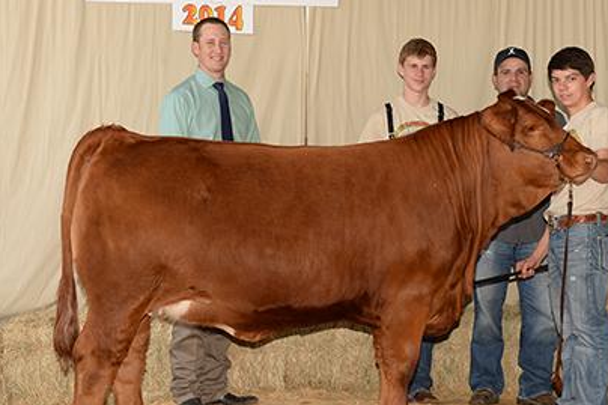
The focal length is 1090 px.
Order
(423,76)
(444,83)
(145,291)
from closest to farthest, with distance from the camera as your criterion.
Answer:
(145,291) < (423,76) < (444,83)

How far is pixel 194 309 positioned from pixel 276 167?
681 millimetres

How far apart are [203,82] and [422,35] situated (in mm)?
1755

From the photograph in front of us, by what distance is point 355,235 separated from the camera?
4.60 metres

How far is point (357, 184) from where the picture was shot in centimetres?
468

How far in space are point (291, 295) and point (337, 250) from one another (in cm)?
27

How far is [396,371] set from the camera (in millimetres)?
4691

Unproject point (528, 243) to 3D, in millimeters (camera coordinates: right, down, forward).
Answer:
(1220, 220, 5860)

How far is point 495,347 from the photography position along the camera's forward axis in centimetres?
608

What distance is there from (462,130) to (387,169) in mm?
440

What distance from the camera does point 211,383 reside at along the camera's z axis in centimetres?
577

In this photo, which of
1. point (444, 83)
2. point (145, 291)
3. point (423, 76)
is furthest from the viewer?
point (444, 83)

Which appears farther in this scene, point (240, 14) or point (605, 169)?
point (240, 14)

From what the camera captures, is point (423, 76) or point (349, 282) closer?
point (349, 282)

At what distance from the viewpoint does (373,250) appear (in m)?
4.62

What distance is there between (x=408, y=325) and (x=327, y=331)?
1.71 meters

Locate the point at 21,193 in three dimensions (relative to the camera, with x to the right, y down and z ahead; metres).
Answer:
(-1.66, -0.05, 6.51)

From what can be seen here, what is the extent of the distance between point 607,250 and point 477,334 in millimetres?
1278

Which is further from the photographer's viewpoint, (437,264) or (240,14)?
(240,14)

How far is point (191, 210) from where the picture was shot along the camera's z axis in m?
4.35

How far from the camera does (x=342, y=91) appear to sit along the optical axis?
672 centimetres

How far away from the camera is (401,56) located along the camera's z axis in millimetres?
5775

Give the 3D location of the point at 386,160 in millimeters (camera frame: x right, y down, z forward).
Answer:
(363, -186, 4814)
